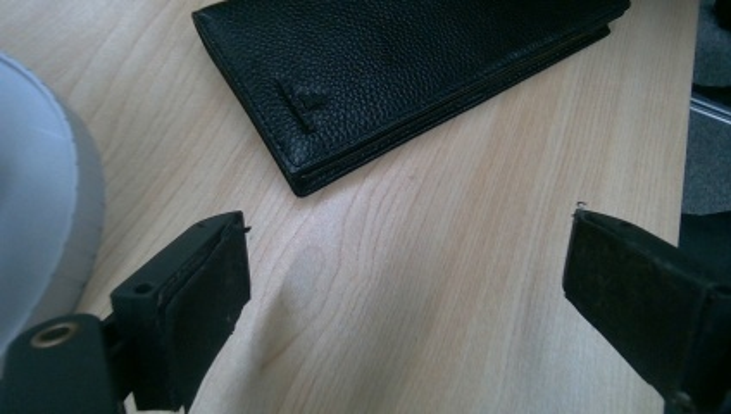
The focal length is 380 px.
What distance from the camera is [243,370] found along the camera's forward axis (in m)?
0.121

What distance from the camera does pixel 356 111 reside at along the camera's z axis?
14.5 centimetres

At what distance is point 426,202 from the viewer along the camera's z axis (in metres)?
0.150

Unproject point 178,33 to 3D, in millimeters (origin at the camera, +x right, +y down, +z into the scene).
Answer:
(-87, -81, 173)

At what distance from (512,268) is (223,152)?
122mm

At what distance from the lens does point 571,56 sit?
0.618 ft

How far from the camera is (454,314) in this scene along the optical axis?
133 mm

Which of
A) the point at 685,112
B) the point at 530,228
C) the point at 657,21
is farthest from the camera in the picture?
the point at 657,21

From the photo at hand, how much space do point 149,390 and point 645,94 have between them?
22.9 centimetres

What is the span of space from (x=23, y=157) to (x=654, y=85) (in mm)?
272

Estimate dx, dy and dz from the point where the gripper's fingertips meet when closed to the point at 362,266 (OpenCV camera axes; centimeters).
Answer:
(-1.1, 1.4, 2.4)

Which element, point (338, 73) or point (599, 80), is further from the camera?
point (599, 80)

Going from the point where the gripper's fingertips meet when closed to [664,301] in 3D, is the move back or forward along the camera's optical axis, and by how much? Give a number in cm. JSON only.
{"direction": "back", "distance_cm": 4.6}

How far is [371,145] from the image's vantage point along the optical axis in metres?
0.146

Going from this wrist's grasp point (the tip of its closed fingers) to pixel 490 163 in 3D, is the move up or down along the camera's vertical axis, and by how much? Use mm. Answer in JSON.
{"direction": "up", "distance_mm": 26}

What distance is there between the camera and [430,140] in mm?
161

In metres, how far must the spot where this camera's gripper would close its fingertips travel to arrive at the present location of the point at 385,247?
0.029

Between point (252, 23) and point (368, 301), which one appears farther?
point (252, 23)

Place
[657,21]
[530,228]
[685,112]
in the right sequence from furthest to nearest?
[657,21] > [685,112] > [530,228]

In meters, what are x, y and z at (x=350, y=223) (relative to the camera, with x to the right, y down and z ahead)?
(-0.006, 0.006, 0.144)

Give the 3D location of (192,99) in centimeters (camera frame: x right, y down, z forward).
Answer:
(-7.4, -4.6, 16.0)

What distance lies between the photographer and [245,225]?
0.140 m

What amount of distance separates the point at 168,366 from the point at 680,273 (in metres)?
0.088

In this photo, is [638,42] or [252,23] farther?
[638,42]

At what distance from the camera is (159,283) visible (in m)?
0.062

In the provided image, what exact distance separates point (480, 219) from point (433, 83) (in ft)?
0.193

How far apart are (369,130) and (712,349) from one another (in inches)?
4.42
